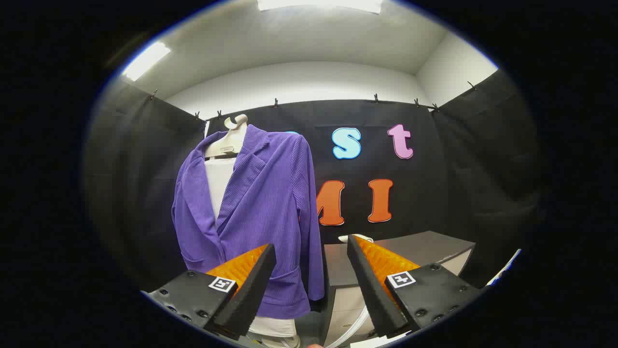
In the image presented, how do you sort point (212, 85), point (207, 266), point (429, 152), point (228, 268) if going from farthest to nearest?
point (212, 85), point (429, 152), point (207, 266), point (228, 268)

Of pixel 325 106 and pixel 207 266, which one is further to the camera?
pixel 325 106

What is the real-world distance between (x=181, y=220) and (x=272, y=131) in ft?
2.995

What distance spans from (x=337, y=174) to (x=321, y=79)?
1340 millimetres

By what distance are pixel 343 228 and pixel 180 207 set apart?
869mm

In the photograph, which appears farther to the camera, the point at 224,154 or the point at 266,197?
the point at 224,154

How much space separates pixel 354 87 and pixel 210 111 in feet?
5.531

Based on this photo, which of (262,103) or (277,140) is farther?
(262,103)

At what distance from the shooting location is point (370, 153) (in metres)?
0.953

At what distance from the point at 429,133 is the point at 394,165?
46.3 centimetres

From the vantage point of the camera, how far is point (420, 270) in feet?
0.202

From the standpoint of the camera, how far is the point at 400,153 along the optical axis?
0.926 metres

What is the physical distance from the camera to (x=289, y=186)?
340 millimetres

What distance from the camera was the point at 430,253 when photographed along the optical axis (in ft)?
1.194

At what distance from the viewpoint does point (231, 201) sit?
0.330 meters

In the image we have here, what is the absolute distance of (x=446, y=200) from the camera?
838 millimetres

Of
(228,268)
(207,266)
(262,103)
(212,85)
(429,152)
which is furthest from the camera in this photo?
(212,85)

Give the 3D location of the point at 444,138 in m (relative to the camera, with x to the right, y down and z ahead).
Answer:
(1.043, -0.379, 0.885)

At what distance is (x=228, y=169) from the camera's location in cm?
36.3

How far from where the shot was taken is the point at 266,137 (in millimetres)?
378

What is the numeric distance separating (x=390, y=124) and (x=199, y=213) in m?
1.182

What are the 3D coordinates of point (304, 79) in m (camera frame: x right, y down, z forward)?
(-0.097, -1.289, 1.437)

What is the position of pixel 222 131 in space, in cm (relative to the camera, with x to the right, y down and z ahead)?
(-78.0, -48.2, 114.0)
